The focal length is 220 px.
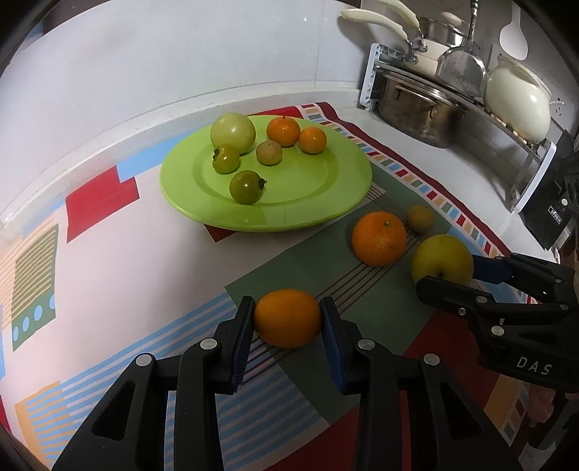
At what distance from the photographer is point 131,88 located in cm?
17.2

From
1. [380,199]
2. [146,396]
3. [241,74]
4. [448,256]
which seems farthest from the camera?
[241,74]

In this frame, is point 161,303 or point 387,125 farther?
point 387,125

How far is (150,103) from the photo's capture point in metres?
0.206

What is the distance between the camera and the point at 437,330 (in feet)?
0.424

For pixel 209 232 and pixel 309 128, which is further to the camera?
pixel 309 128

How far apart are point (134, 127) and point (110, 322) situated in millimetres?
241

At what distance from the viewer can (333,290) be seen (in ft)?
0.486

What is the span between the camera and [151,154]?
23.1 centimetres

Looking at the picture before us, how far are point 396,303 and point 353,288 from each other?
0.035 metres

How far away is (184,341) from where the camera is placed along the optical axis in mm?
119

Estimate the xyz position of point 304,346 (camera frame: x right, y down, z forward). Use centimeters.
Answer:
(1.1, 6.0, 12.4)

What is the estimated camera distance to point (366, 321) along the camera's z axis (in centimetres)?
13.4

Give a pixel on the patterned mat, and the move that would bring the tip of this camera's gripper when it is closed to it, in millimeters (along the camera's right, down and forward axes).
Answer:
(109, 261), offset (-154, -21, 16)

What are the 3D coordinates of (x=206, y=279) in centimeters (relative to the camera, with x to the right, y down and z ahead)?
(-5.6, 2.4, 14.7)

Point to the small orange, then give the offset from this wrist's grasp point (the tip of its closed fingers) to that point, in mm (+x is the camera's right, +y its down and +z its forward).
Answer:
[287, 318], offset (0, -1, -29)

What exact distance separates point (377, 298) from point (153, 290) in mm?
160

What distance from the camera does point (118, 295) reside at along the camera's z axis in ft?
0.427

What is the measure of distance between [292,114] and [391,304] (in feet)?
1.005
